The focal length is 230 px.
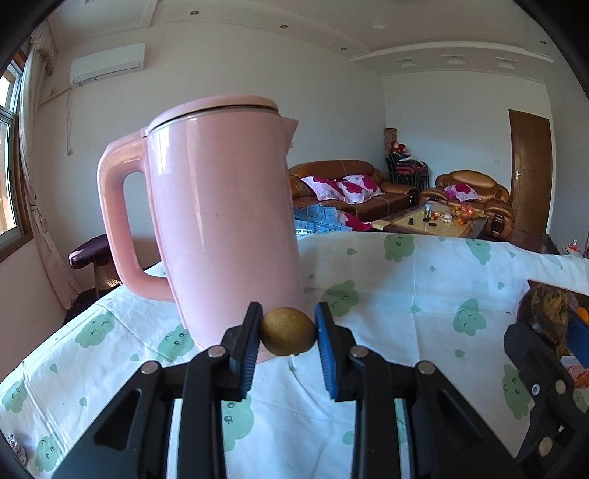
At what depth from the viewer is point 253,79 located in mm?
2074

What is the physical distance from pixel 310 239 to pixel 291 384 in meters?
0.21

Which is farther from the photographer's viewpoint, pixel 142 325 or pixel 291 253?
pixel 142 325

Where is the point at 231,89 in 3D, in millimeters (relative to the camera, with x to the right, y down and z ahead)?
(-625, -1814, 1979)

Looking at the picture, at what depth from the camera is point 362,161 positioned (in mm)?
3201

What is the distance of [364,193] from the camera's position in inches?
99.00

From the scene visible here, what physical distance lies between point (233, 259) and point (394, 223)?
1599 mm

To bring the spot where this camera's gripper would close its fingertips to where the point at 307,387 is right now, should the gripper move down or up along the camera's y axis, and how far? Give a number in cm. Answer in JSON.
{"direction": "down", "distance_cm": 8.1}

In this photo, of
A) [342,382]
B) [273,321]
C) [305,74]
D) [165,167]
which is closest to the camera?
[342,382]

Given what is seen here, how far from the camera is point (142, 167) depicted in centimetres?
15.3

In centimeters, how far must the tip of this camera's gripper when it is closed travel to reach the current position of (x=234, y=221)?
7.3

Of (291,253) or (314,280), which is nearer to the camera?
(291,253)

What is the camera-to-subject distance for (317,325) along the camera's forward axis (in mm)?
109

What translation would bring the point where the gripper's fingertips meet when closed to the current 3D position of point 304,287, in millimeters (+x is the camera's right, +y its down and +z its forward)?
(22, 12, 166)

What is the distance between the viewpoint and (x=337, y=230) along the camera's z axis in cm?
131.3

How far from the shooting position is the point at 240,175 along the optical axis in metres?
0.15

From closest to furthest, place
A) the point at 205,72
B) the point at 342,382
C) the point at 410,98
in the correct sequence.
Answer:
the point at 342,382
the point at 205,72
the point at 410,98

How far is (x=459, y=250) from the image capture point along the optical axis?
0.821 ft

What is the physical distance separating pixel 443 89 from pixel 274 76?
3.10 metres

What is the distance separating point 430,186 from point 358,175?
177.2cm

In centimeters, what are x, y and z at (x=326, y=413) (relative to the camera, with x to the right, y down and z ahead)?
(3.0, 12.6, 14.2)

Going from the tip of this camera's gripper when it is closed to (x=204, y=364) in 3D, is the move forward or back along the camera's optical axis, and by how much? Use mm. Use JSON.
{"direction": "back", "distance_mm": 62}

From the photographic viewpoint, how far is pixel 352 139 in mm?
3264

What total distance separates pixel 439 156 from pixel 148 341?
179.09 inches

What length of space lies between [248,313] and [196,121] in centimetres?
12.5

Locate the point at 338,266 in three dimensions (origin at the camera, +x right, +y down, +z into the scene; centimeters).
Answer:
(6.7, 1.9, 29.3)

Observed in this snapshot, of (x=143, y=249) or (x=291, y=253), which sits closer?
(x=291, y=253)
